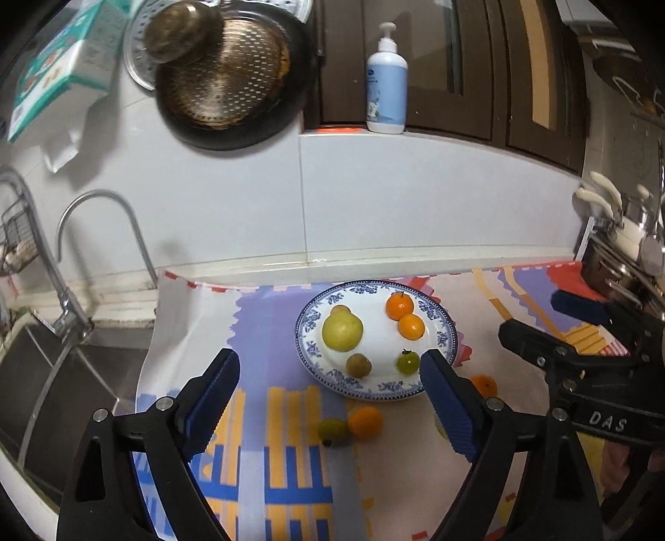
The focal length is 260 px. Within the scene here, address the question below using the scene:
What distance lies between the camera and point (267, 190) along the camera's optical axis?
0.345 metres

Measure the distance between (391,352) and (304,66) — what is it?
378 millimetres

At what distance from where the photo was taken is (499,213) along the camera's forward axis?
396 mm

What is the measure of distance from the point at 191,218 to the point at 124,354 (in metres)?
0.262

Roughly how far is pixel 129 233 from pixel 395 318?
0.469 meters

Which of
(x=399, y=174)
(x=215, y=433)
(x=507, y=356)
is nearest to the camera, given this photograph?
(x=215, y=433)

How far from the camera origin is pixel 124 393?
0.263 meters

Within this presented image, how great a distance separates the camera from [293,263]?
1.361 feet

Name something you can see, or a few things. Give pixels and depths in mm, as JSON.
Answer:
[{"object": "blue-patterned white plate", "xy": [310, 358], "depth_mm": 296}, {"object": "curved tap", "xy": [131, 214], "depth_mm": 245}, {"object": "soap bottle", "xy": [387, 83], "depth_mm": 272}, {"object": "pan", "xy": [233, 79], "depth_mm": 214}, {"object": "patterned mat", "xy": [291, 479], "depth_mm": 184}, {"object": "small green fruit", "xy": [406, 362], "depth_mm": 270}]

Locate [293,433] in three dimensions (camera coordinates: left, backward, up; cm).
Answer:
(3.7, -22.6, -15.3)

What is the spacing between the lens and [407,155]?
0.332 m

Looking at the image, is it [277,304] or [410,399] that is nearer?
[410,399]

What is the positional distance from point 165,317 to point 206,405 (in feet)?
0.974

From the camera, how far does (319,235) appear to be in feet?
1.299

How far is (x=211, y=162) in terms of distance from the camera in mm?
309

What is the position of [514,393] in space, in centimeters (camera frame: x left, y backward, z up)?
(-23.3, -23.6, -14.0)

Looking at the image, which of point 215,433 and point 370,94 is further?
point 370,94

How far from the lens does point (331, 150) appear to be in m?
0.321
